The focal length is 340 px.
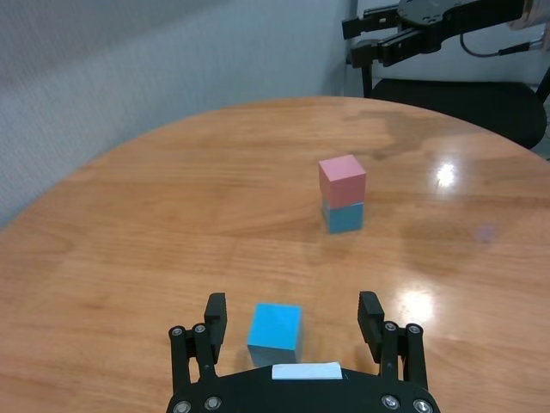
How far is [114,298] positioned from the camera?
280 mm

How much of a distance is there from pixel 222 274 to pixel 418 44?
0.26 m

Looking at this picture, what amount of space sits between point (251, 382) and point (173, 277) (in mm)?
202

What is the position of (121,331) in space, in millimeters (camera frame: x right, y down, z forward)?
(-114, 93, 255)

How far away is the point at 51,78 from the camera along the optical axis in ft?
1.33

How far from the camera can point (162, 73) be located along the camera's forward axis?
21.68 inches

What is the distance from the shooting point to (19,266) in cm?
32.6

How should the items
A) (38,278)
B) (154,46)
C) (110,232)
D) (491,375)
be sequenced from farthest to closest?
(154,46)
(110,232)
(38,278)
(491,375)

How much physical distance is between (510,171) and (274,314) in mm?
285

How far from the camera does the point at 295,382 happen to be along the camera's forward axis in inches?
4.05

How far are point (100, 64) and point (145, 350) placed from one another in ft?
1.29

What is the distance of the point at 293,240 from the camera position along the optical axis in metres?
0.30

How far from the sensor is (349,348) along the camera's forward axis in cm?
22.3

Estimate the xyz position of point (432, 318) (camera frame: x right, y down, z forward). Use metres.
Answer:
(0.111, 0.075, 0.230)

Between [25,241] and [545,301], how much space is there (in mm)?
466

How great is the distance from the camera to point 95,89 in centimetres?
45.7

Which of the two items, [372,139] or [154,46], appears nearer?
[372,139]

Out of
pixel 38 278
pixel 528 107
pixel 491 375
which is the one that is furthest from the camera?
pixel 528 107

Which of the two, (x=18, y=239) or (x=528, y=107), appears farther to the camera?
(x=528, y=107)

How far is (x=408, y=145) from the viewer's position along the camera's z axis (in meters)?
0.39

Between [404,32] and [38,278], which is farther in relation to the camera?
[38,278]

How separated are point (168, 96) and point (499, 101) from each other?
3.523 ft

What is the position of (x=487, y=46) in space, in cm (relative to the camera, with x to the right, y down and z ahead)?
(73.7, -55.4, 113.5)
